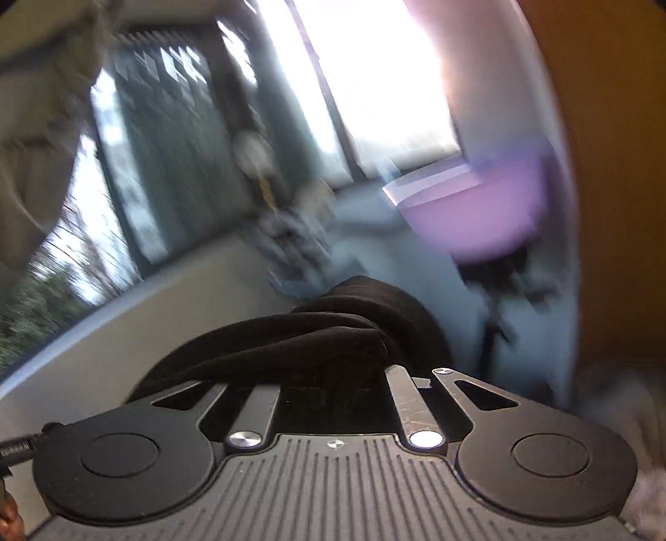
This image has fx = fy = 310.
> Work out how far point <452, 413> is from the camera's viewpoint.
approx. 7 centimetres
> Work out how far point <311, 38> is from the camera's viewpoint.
approx. 97 centimetres
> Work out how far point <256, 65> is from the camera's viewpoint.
approx. 115 centimetres
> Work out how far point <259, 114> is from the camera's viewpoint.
approx. 119 centimetres
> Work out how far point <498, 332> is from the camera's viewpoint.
approx. 74 centimetres
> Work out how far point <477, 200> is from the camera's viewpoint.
approx. 55 centimetres
